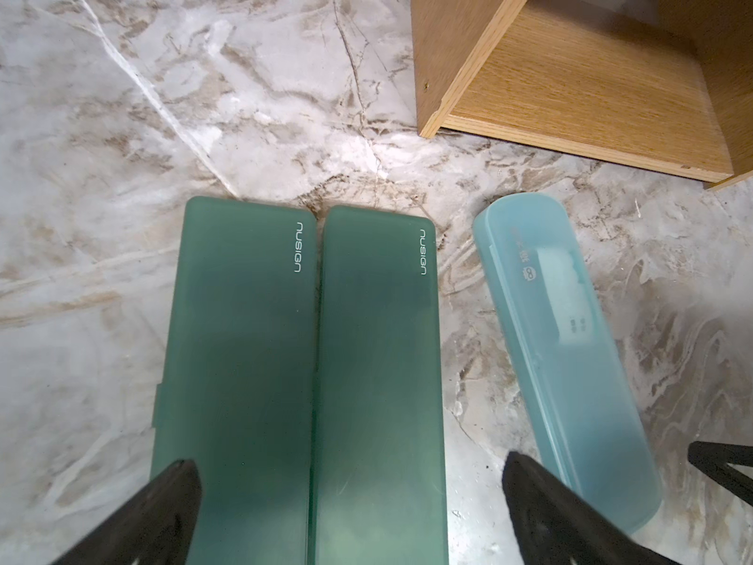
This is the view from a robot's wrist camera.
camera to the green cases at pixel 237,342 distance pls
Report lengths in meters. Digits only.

0.152

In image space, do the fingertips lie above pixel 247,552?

yes

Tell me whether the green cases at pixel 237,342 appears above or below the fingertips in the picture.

above

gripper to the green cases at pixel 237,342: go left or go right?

left

